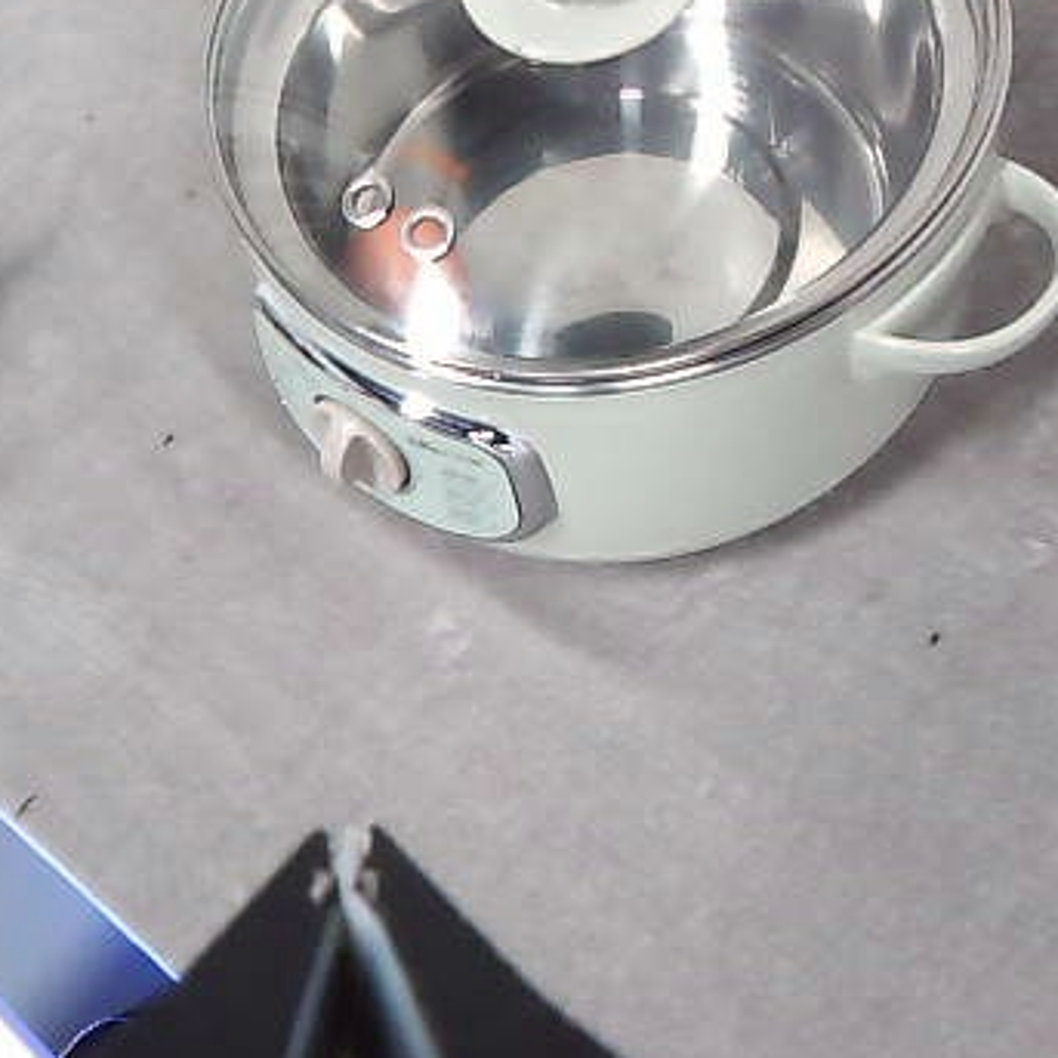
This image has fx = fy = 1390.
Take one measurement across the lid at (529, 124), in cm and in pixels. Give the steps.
Real size ≈ 23.6 cm
Opposite edges: (214, 124), (994, 124)
Size in pixels = 994 − 214 = 780 px
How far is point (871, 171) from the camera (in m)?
0.466
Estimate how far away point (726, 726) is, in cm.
47.7
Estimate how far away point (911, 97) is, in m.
0.432
